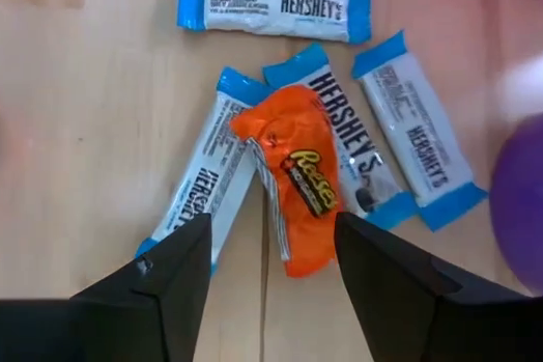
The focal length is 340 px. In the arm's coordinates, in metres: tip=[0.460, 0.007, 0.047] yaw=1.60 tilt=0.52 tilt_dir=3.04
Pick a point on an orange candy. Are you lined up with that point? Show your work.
Orange candy: pixel (295, 191)
Where the gripper would land: (264, 230)
Error right in the picture ~ 0.011 m
Error up in the picture ~ 0.017 m
Picture right, in the arm's axes = (cos(yaw), sin(yaw)) = (cos(1.60), sin(1.60)) = (-0.029, 1.000)
Picture up, in the arm's axes = (-sin(yaw), cos(yaw)) = (-1.000, -0.029)
Move = error right * picture right + error up * picture up = 0.011 * (-0.029, 1.000) + 0.017 * (-1.000, -0.029) = (-0.017, 0.011) m
Goal = tip + move = (0.460, 0.007) + (-0.017, 0.011) = (0.443, 0.018) m
Length of the move = sqrt((-0.017)**2 + 0.011**2) = 0.02025 m
Lined up (within 0.02 m)? 0.02025 >= 0.02, so no
